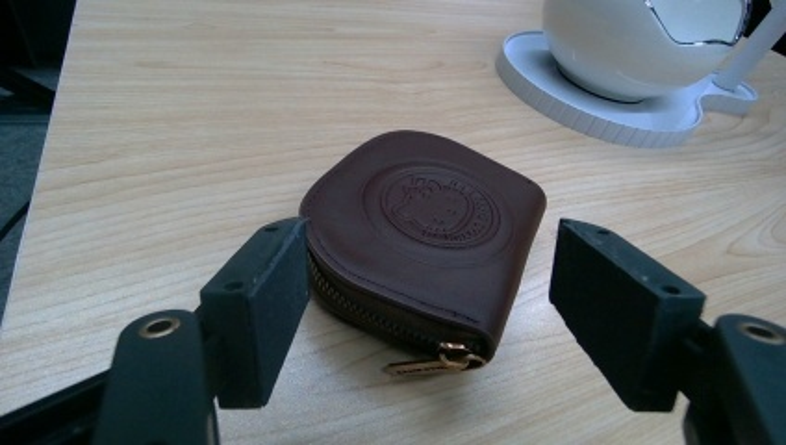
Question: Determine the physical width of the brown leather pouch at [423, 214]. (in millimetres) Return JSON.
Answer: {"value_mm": 78}

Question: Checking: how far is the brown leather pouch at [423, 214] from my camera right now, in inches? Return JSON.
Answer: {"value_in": 6.2}

